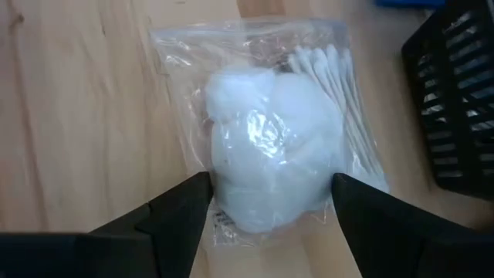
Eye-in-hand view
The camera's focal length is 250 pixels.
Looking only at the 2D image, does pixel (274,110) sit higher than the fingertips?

yes

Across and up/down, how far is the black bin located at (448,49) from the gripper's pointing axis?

right: 9.0 centimetres, up: 5.4 centimetres

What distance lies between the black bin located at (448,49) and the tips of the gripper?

11.1 centimetres

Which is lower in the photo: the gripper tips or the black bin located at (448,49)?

the gripper tips

